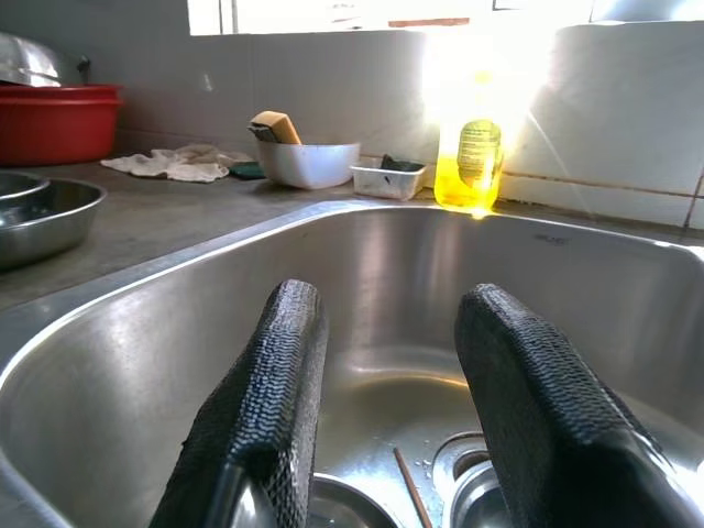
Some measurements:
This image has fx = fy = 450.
deeper of the spot at pixel (360, 61) and the spot at pixel (110, 419) ... spot at pixel (360, 61)
depth reading for the spot at pixel (426, 153) (millimetres) ... 560
depth at the spot at pixel (441, 422) (millimetres) ... 459
